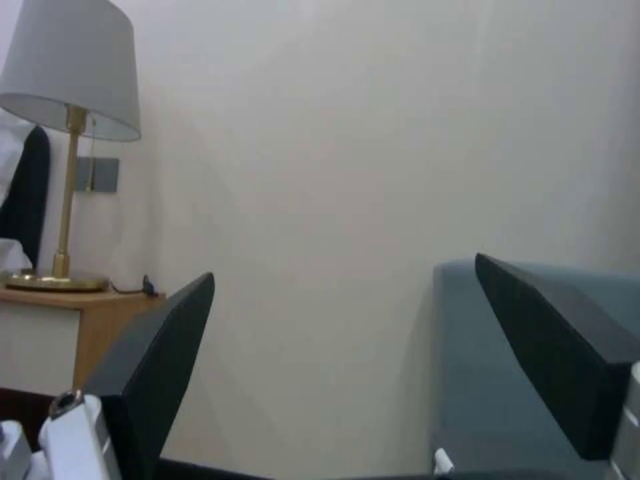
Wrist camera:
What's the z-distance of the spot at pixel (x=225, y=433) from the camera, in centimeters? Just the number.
100.6
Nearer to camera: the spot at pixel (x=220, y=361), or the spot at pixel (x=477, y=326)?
spot at pixel (x=477, y=326)
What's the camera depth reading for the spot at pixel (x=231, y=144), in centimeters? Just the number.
106.8
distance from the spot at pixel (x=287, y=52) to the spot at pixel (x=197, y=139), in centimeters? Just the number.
36.7
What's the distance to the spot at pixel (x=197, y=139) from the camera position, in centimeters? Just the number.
108.5
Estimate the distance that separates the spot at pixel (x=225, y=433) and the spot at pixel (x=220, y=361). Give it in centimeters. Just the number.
16.4
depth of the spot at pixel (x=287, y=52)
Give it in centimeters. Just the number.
106.3
